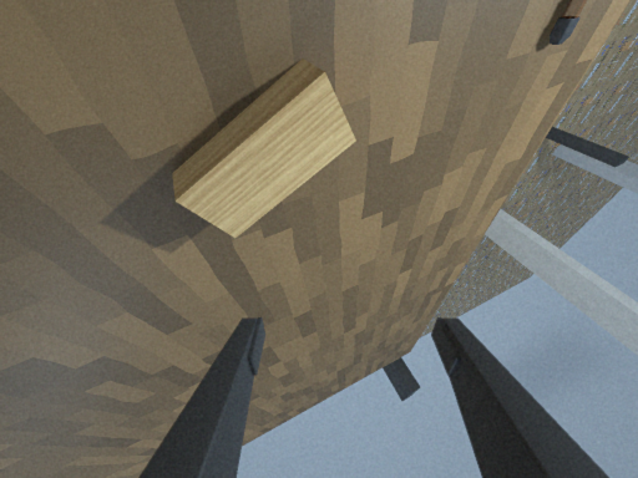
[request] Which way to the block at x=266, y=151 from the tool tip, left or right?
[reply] left
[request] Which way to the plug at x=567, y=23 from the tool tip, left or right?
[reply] right
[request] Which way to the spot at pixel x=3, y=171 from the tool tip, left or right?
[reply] left
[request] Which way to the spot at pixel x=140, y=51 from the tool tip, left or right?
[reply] left
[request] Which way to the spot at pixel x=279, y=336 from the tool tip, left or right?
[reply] left
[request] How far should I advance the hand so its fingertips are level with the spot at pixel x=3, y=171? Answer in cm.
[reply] 6.6
